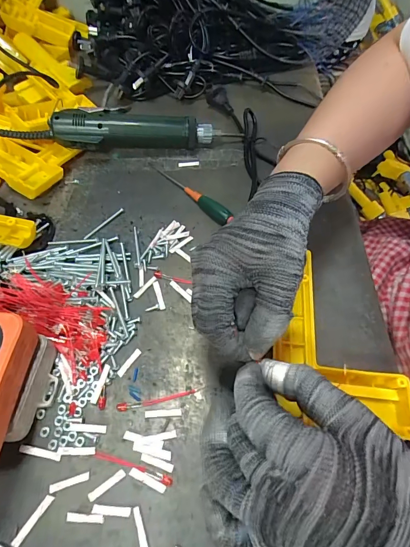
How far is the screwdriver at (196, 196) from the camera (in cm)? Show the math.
Edges: (157, 168), (226, 224)
Physical size across the view ≈ 10.9 cm
Size in pixels = sqrt((226 - 157)^2 + (224 - 168)^2) = 89 px
Focal length ≈ 330 px
Depth = focal length * physical size / size in pixels = 330 * 10.9 / 89 = 40.4 cm
